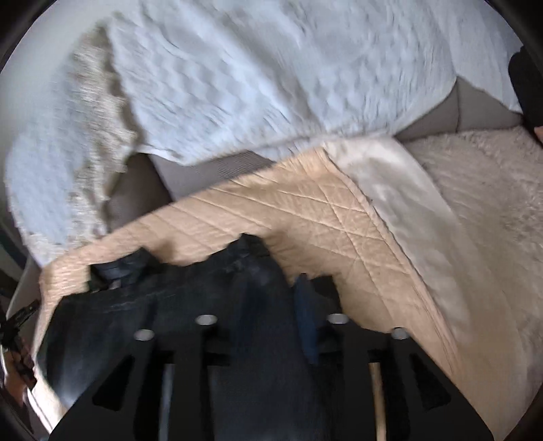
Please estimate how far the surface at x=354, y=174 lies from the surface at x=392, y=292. 0.181 m
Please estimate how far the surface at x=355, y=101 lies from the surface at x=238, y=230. 0.289 m
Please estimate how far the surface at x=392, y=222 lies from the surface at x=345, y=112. 0.202 m
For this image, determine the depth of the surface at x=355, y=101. 0.288 m
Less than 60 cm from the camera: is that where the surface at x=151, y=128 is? yes
